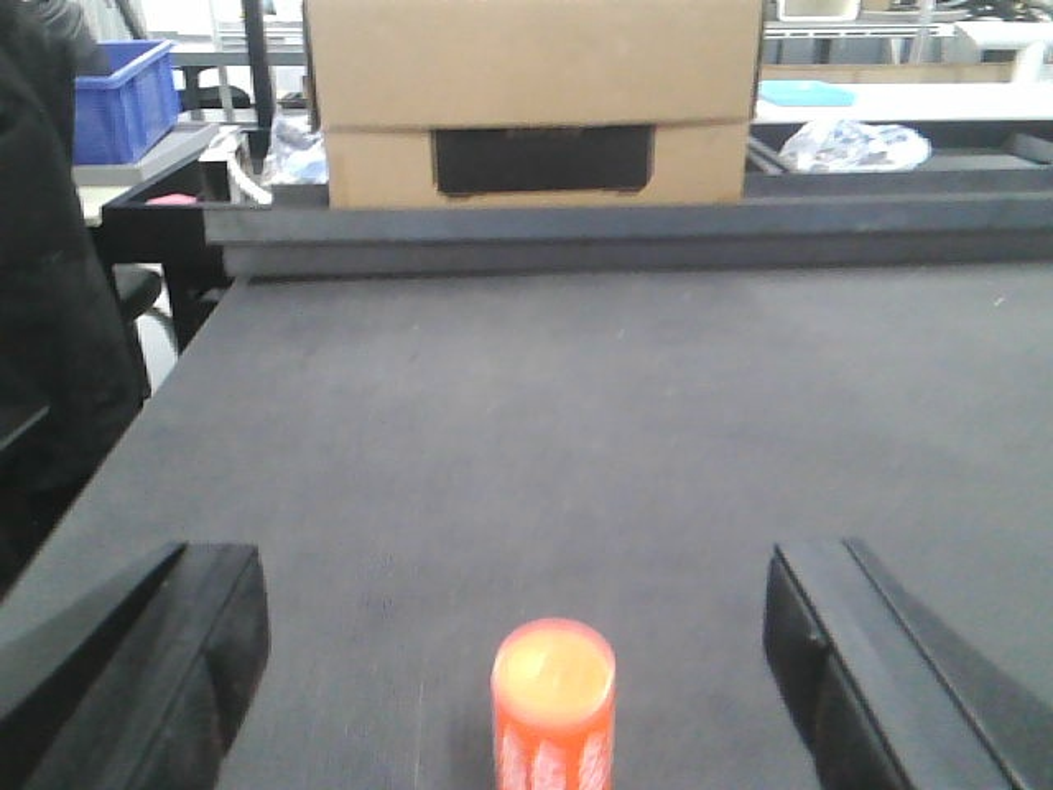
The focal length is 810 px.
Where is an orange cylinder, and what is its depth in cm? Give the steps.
Position in the image: (555, 710)
Edge pixels: (492, 704), (614, 704)
Span in pixels = 614 - 492 = 122 px
Physical span: about 4.4 cm
Distance from the camera = focal length * physical span / span in pixels = 810 * 4.4 / 122 = 29.2 cm
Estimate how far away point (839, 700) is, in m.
0.09
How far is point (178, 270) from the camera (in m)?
1.27
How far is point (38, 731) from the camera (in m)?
0.08
